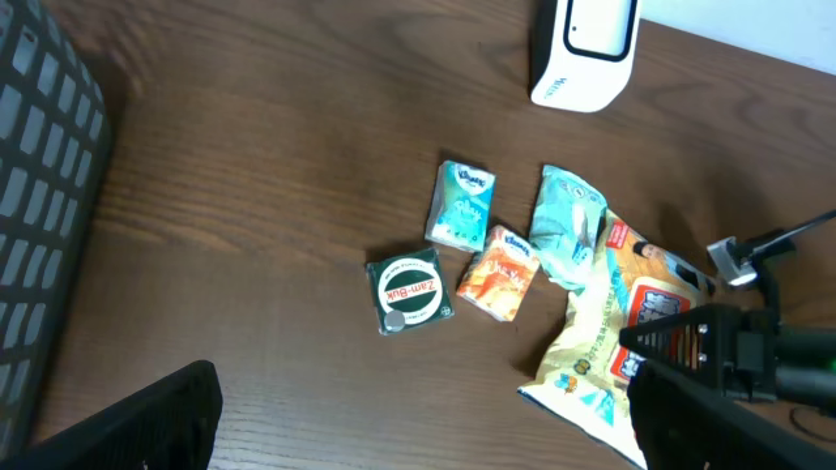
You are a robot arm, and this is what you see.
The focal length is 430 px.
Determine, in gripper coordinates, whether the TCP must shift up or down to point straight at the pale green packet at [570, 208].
down

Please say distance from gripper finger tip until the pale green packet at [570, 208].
34.3 cm

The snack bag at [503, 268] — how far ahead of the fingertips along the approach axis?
25.6 cm

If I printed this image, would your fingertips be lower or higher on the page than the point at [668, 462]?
higher

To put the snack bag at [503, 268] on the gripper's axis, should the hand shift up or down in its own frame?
down

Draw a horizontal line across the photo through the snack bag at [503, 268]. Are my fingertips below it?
yes

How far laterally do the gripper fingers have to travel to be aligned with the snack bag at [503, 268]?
7.2 cm right

